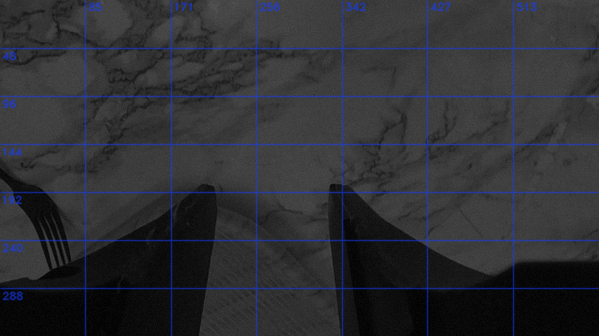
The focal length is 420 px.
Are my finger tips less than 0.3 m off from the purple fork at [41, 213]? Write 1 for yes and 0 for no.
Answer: 1
